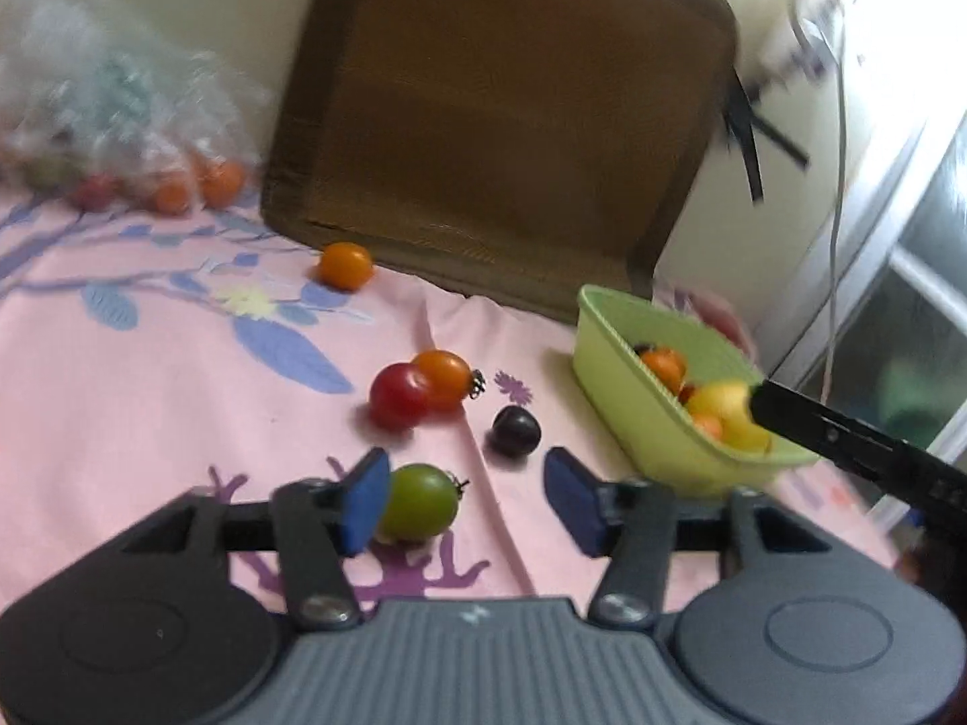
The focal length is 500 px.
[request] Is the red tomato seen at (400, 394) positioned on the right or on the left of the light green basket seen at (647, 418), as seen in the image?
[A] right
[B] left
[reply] B
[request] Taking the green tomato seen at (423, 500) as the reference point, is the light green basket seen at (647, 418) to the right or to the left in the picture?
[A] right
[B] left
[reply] A
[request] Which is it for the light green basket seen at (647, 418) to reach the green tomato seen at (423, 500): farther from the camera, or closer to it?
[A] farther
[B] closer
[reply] B
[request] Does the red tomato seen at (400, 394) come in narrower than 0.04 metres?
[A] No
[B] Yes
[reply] B
